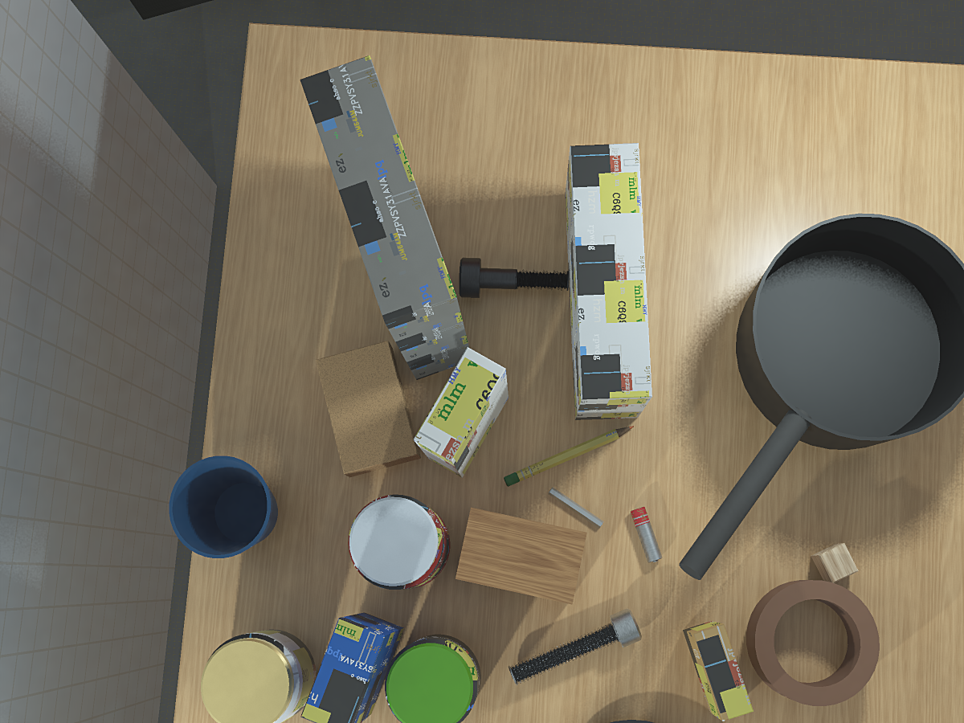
### Which of these two is further from the camera: the surface at (410, 203), the block at (835, 563)? Reply in plain English.
Ranking the surface at (410, 203) and the block at (835, 563) by depth, the farther comes out as the block at (835, 563).

### What's the range from the camera to the box at (368, 409)? Reply in plain English.
In camera coordinates, the box at (368, 409) has a depth of 1.2 meters.

### Of the two, the surface at (340, 108) and the surface at (453, 140), which is closest to the camera? Reply in plain English.
Of the surface at (340, 108) and the surface at (453, 140), the lower depth value goes to the surface at (340, 108).

### I need to know if the battery at (646, 534) is closer than 2 meters to the camera.
Yes

### What's the spatial distance between the box at (368, 409) and the block at (835, 563)? Reply in plain English.
The box at (368, 409) and the block at (835, 563) sit about 0.4 meters from each other.

### Distance of the surface at (956, 298) from the lens? Reply in plain English.
Looking through the camera, the surface at (956, 298) is about 1.2 meters away.

### I need to know if the surface at (230, 521) is closer than 0.5 meters to the camera.
No

